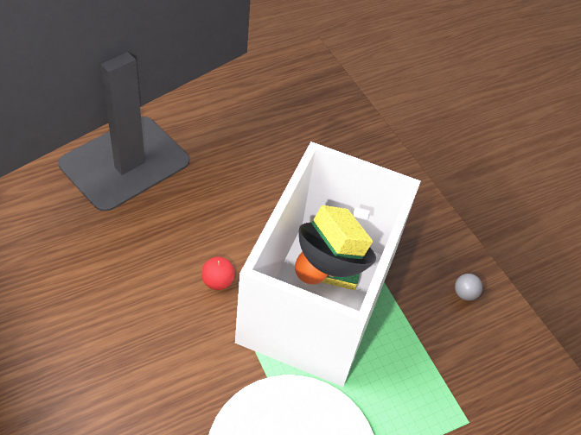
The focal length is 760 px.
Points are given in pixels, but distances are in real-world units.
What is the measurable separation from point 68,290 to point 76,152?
0.319 metres

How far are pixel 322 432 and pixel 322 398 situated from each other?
0.184 feet

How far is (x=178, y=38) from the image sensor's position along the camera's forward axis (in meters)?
1.404

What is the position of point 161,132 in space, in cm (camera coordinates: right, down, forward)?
(-26.8, -17.7, 159.0)

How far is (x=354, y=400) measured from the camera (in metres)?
1.274

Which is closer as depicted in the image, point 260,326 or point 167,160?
point 260,326

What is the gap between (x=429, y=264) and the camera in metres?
1.461

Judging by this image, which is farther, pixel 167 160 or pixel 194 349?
pixel 167 160

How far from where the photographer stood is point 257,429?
1225mm

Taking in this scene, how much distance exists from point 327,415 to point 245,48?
0.757 m

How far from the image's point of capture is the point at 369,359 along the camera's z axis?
1.323 m

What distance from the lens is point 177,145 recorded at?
5.159ft

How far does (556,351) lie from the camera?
136.9 cm

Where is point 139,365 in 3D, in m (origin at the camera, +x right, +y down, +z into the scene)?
(-0.252, 0.248, 1.281)

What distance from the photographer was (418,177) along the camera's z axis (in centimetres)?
159.4

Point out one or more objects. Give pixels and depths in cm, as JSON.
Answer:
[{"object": "ball", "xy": [469, 286], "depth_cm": 138.2}, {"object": "sponge", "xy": [341, 232], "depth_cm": 125.3}, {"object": "monitor", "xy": [67, 83], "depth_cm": 128.7}]

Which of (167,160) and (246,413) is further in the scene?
(167,160)

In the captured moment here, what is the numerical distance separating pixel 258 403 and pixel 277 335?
0.379 feet
